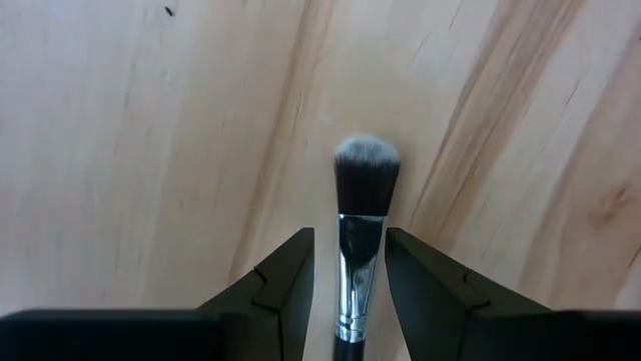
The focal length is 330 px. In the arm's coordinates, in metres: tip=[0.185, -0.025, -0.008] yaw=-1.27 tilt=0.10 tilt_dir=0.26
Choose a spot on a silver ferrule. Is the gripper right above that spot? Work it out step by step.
Silver ferrule: at (359, 227)
Going straight down, the gripper lands at: (353, 240)
Gap right in the image: about 0.002 m
Gap up in the image: about 0.006 m
Image right, in the arm's axes = (cos(yaw), sin(yaw)) = (cos(-1.27), sin(-1.27)) = (0.296, -0.955)
Image up, in the arm's axes = (-sin(yaw), cos(yaw)) = (0.955, 0.296)
Move = gap right * image right + gap up * image up = 0.002 * (0.296, -0.955) + 0.006 * (0.955, 0.296) = (0.006, 0.000) m
New position = tip + move = (0.185, -0.025) + (0.006, 0.000) = (0.191, -0.025) m
Distance to move = sqrt(0.006^2 + 0.000^2) = 0.006 m
Lined up (within 0.02 m)? 0.006 < 0.02, so yes
